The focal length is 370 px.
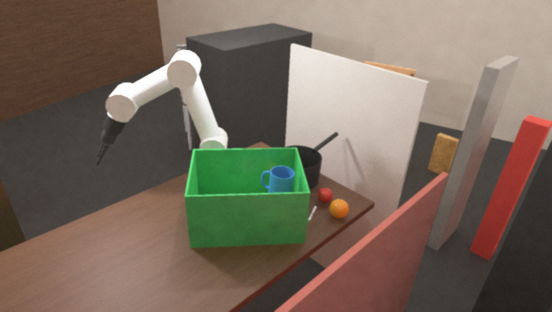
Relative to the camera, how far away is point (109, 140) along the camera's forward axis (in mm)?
1499

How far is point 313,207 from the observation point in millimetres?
1508

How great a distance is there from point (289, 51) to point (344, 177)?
4.025ft

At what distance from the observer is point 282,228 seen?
1.28 m

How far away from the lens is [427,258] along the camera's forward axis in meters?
2.37

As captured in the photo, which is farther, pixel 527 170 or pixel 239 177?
pixel 527 170

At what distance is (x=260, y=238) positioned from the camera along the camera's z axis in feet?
4.26

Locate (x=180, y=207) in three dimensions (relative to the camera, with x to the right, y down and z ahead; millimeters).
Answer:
(-376, 201, 1477)

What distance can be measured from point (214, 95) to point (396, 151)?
4.509 feet

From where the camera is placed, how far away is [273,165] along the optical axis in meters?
1.50

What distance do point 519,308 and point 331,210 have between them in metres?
1.12

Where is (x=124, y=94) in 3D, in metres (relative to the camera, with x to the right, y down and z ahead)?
(-0.563, -0.229, 1.394)

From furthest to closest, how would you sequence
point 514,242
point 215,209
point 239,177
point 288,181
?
1. point 514,242
2. point 239,177
3. point 288,181
4. point 215,209

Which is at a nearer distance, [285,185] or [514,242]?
[285,185]

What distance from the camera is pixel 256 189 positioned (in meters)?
1.55

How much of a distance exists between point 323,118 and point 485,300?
1.26 m

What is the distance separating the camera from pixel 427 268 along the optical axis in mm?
2294

